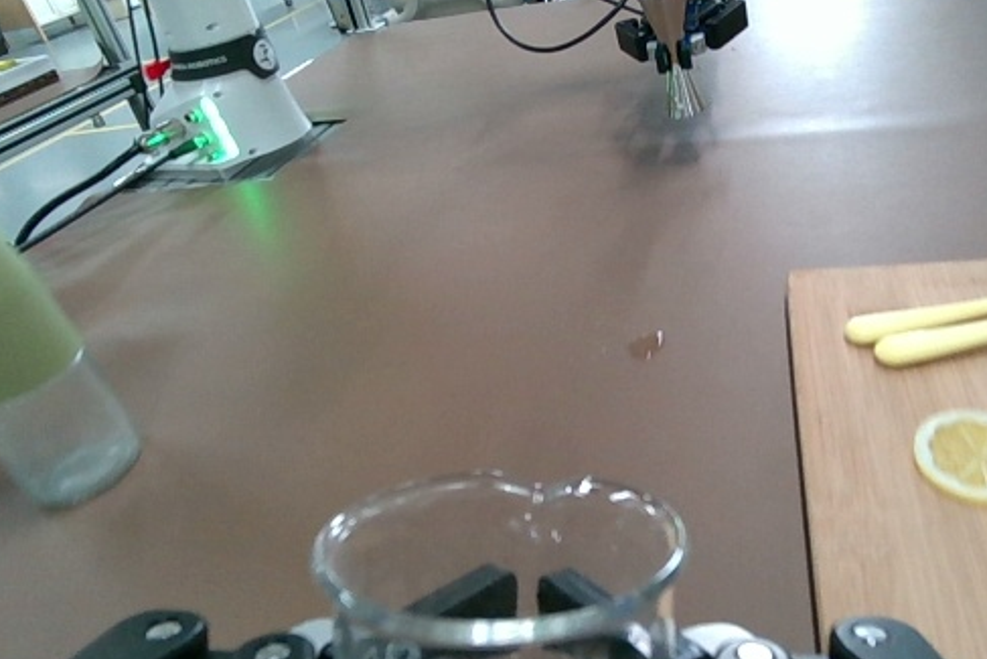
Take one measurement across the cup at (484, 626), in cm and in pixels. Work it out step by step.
Actual span: about 4.7 cm
Edges: (335, 626), (673, 626)
Span in the image = 673 - 335 = 338 px
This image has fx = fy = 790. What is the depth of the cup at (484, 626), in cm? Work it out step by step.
Distance from the camera = focal length * actual span / span in the image = 790 * 4.7 / 338 = 11.0 cm
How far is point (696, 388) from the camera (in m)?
0.484
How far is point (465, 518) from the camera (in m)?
0.146
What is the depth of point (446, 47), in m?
1.345
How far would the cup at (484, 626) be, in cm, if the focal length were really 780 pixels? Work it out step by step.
Distance from the camera = focal length * actual span / span in the image = 780 * 4.7 / 338 = 10.8 cm
